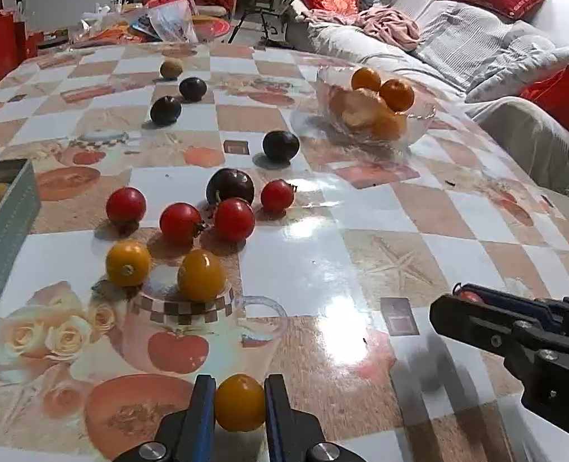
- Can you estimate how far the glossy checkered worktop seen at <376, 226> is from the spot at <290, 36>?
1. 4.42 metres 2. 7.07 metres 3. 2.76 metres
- 3
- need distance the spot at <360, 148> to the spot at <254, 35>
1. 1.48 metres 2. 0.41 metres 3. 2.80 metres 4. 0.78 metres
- 3
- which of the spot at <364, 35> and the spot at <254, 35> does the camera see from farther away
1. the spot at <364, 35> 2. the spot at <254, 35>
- 2
